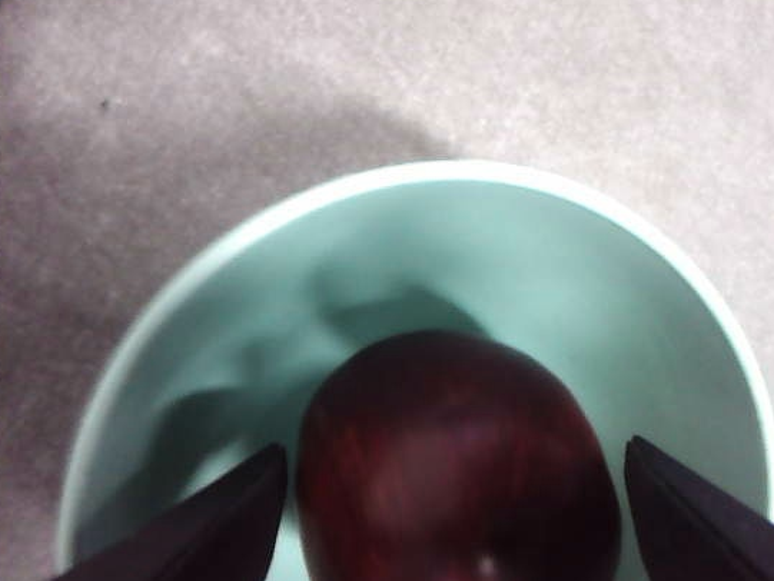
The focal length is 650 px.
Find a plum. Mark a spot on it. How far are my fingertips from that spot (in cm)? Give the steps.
Where the fingertips would meet: at (463, 458), depth: about 12.3 cm
Plum: at (455, 495), depth: about 9.2 cm
Ahead = object depth - fingertip depth = 9.2 - 12.3 = -3.1 cm
Right of the fingertips: about -0.1 cm
Down from the fingertips: about -0.2 cm
Total distance = sqrt(ahead^2 + right^2 + down^2) = sqrt((-3.1)^2 + (-0.1)^2 + (-0.2)^2) = 3.1 cm
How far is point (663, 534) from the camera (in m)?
0.103
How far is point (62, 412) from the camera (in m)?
0.142
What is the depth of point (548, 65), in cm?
17.0
